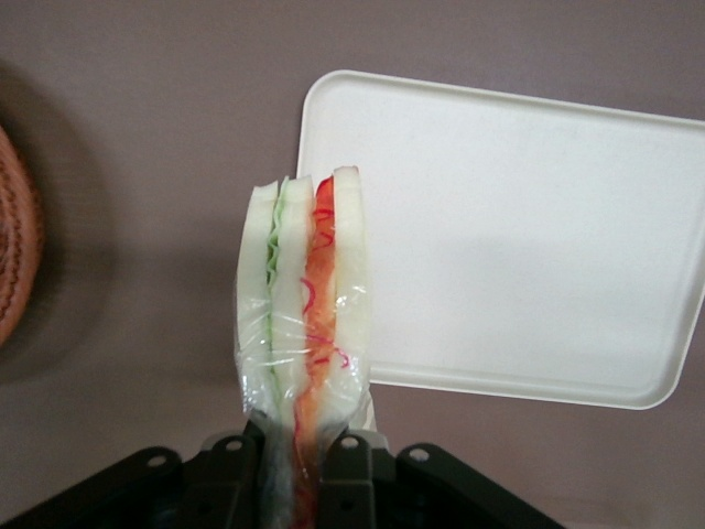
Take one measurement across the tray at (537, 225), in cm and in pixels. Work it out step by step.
Real span ≈ 27.3 cm
Edges: (482, 392), (515, 94)
Span in pixels = sqrt((515 - 482)^2 + (392 - 94)^2) = 300 px
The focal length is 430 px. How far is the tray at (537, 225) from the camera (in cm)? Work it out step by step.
Depth = focal length * real span / span in pixels = 430 * 27.3 / 300 = 39.1 cm
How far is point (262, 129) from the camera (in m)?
0.364
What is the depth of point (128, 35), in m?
0.347
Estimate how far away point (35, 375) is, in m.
0.405
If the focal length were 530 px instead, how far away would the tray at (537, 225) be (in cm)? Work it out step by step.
Depth = focal length * real span / span in pixels = 530 * 27.3 / 300 = 48.2 cm
